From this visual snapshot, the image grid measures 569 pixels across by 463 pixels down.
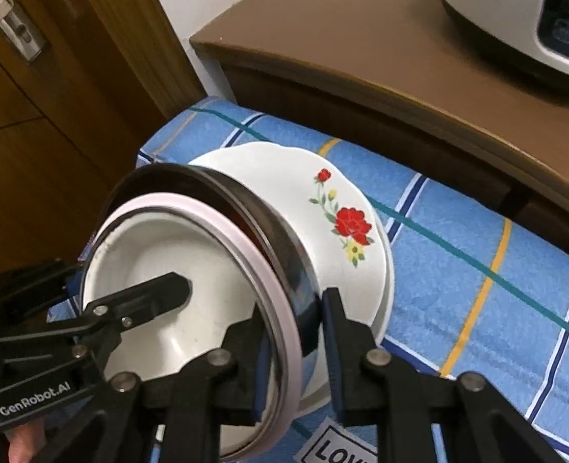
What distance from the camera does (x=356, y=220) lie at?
0.601ft

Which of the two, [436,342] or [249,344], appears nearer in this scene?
[249,344]

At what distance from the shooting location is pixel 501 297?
0.561ft

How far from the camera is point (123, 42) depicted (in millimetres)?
234

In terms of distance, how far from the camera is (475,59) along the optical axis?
0.20 meters

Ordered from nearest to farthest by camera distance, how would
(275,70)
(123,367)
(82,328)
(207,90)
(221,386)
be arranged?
(221,386) → (82,328) → (123,367) → (275,70) → (207,90)

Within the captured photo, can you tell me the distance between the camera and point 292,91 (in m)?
0.28

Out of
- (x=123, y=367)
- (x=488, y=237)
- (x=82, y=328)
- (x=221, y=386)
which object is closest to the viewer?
(x=221, y=386)

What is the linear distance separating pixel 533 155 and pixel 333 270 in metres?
0.16

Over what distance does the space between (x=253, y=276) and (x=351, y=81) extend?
0.19m

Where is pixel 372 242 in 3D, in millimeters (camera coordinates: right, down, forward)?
(50, 7, 173)

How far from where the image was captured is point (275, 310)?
0.09m

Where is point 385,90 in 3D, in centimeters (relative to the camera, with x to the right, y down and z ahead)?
(7.6, -10.5, 20.9)

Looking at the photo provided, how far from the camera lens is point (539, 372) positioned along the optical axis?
142mm

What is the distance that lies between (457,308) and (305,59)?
0.747 ft

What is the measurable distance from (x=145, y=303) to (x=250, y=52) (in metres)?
0.25

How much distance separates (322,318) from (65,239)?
55.6 centimetres

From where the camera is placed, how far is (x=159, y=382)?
0.243ft

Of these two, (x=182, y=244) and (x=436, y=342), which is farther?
(x=436, y=342)

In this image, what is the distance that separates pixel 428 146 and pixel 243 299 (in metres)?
0.19

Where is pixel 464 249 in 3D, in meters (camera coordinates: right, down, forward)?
(0.123, 0.014, 0.190)

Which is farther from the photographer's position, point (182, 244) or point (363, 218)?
point (363, 218)

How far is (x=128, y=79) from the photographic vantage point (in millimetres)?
288
